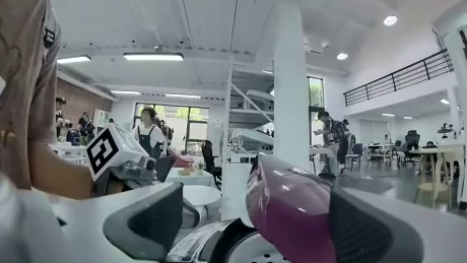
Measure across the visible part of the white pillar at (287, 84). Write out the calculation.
Real size: about 29.1 cm
Edge pixels: (275, 85), (307, 84)
Apparent size = sqrt((307 - 275)^2 + (85 - 84)^2) = 32 px
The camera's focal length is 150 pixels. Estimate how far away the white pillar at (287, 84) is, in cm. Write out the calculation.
Distance = focal length * real size / apparent size = 150 * 29.1 / 32 = 136.4 cm
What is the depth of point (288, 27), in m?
1.47
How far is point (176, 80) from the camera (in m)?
4.68
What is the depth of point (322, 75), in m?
7.75
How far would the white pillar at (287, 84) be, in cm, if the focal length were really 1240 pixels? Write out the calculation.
Distance = focal length * real size / apparent size = 1240 * 29.1 / 32 = 1127.6 cm
